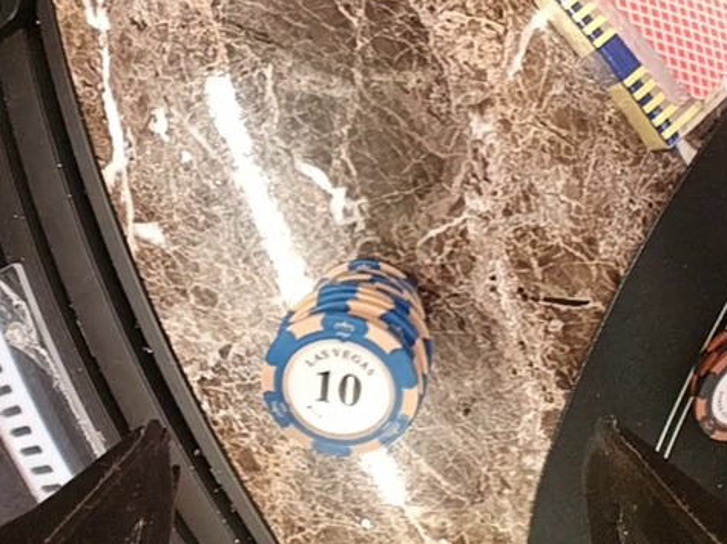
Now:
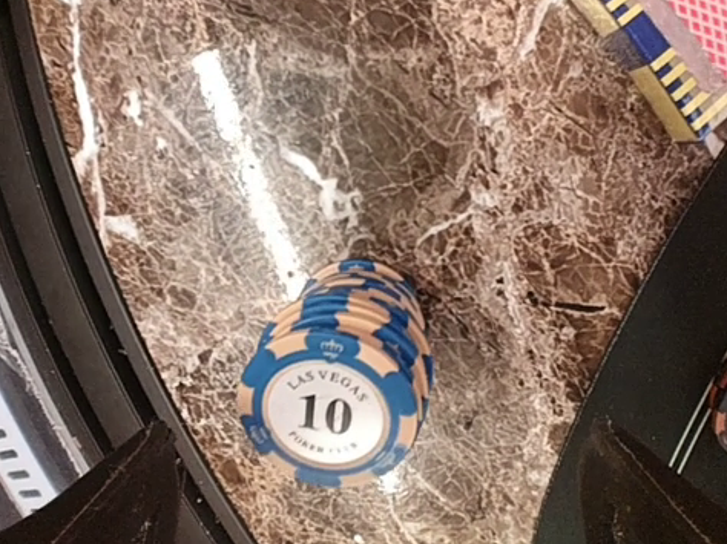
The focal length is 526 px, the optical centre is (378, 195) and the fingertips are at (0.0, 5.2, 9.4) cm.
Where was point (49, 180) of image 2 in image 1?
[80, 190]
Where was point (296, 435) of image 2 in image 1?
[313, 409]
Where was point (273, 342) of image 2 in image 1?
[293, 325]
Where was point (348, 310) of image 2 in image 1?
[358, 297]
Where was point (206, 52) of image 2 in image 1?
[227, 75]
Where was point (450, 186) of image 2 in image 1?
[446, 193]
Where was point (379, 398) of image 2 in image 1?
[386, 372]
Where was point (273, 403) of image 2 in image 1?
[293, 380]
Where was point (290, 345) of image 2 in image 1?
[308, 327]
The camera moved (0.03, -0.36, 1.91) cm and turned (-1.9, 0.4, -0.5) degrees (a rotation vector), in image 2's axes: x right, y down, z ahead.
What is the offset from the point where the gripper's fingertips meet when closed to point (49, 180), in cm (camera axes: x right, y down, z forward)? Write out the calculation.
Same point in image 1: (80, 190)
Lens distortion: too large to triangulate
Depth by eye ≈ 16.8 cm
Right of the camera ≈ -12.1 cm
Down from the camera ≈ -0.6 cm
From the fingertips = (right, down, depth) − fingertips = (-12.1, -0.6, 16.8) − (0.0, 5.2, 9.4) = (-12.1, -5.8, 7.4) cm
If I closed now, would that point be between the fingertips? no
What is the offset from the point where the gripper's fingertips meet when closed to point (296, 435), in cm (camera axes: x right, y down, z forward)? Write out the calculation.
Same point in image 1: (313, 409)
Lens distortion: too large to triangulate
Depth by eye ≈ 10.6 cm
Right of the camera ≈ -1.8 cm
Down from the camera ≈ 5.3 cm
From the fingertips = (right, down, depth) − fingertips = (-1.8, 5.3, 10.6) − (0.0, 5.2, 9.4) = (-1.8, 0.1, 1.2) cm
If I closed now, would that point be between the fingertips? maybe
